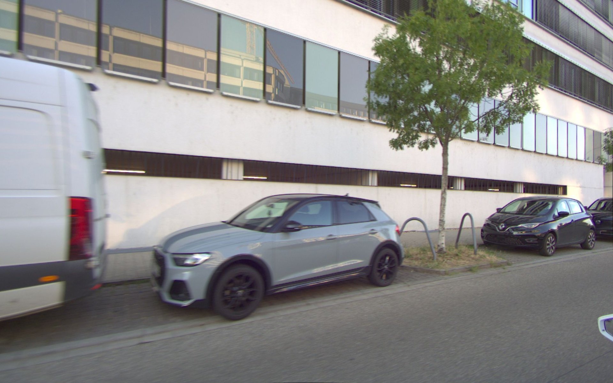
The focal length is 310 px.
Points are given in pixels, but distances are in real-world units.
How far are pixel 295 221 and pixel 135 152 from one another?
6595 millimetres

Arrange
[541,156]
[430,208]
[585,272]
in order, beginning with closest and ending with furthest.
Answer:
1. [585,272]
2. [430,208]
3. [541,156]

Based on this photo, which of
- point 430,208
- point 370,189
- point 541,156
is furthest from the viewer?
point 541,156

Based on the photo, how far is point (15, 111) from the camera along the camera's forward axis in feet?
9.10

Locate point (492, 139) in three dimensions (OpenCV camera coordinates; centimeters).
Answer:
(939, -265, 1607)

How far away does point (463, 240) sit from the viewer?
966 centimetres

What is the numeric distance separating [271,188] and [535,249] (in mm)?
7602

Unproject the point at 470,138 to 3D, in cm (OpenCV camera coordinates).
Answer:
(772, -251, 1502)

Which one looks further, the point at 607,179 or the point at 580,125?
the point at 607,179

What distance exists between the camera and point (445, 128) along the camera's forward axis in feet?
22.7

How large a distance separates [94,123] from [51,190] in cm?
117

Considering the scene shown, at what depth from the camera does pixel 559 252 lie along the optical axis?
337 inches

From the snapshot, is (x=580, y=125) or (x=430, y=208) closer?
(x=430, y=208)

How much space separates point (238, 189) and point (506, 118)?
22.6 feet

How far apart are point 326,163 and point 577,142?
20.2 metres

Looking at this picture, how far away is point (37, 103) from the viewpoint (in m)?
2.84

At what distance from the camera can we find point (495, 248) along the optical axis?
8844 mm

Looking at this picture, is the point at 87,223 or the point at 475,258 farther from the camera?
the point at 475,258

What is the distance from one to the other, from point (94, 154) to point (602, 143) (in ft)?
67.6

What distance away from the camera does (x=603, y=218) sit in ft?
38.0

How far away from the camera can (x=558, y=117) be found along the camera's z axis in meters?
19.7

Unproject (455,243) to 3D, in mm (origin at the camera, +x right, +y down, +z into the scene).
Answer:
(4160, 1350, 8900)

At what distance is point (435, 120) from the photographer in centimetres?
664
